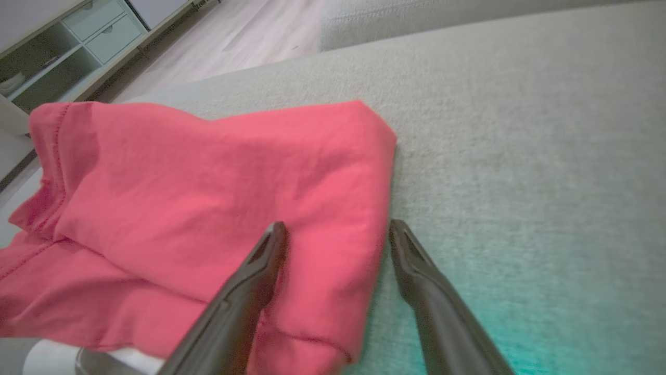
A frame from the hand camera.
(1) Find the depth of the surface at (258, 269). A rough figure will do. Answer in a sentence.
Solution: The distance from the camera to the surface at (258, 269) is 8 cm.
(2) Is the garment at (208, 198) nearer than 5.3 cm to the camera or not? Yes or no?
Solution: No
(3) Say which is nearer to the lens: the surface at (49, 277) or the surface at (272, 263). Answer in a sentence.
Solution: In the depth comparison of the surface at (49, 277) and the surface at (272, 263), the closer one is the surface at (272, 263).
(4) From where the camera stands, is the surface at (605, 77) or the surface at (370, 67) closer? Answer in a sentence.
Solution: Between the surface at (605, 77) and the surface at (370, 67), the one more in the foreground is the surface at (605, 77).
